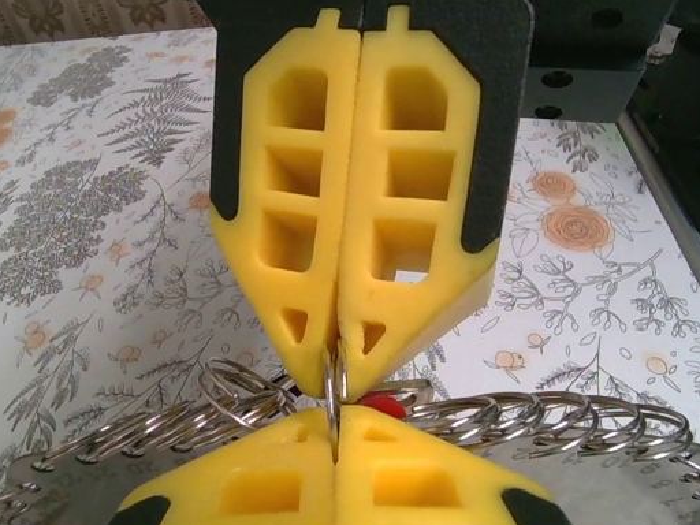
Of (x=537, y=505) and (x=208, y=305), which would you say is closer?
(x=537, y=505)

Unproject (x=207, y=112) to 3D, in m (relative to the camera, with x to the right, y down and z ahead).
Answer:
(-0.128, -0.134, 0.464)

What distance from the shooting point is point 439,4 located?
8.1 centimetres

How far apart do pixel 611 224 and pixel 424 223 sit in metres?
0.280

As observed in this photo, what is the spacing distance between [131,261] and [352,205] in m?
0.292

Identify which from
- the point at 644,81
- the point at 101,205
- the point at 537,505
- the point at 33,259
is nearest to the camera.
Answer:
the point at 537,505

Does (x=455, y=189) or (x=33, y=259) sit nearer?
(x=455, y=189)

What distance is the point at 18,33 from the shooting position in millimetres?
671

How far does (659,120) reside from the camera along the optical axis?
0.367 meters

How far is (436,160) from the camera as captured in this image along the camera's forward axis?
86mm

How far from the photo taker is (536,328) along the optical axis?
11.06 inches

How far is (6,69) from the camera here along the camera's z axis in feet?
1.888

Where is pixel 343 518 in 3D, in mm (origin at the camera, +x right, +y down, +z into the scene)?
(-1, 29, 61)

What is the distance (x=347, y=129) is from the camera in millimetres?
87

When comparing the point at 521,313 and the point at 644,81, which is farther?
the point at 644,81

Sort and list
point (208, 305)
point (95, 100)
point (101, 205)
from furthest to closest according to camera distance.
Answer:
point (95, 100) > point (101, 205) > point (208, 305)

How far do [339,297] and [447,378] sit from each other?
7.43 inches

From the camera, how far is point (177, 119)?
0.460 m

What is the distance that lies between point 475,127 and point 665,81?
34.7cm

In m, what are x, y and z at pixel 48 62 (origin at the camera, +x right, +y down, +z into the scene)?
(-0.343, -0.227, 0.576)

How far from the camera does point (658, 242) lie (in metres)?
0.313

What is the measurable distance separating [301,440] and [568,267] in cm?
26.3

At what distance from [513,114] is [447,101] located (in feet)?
0.033
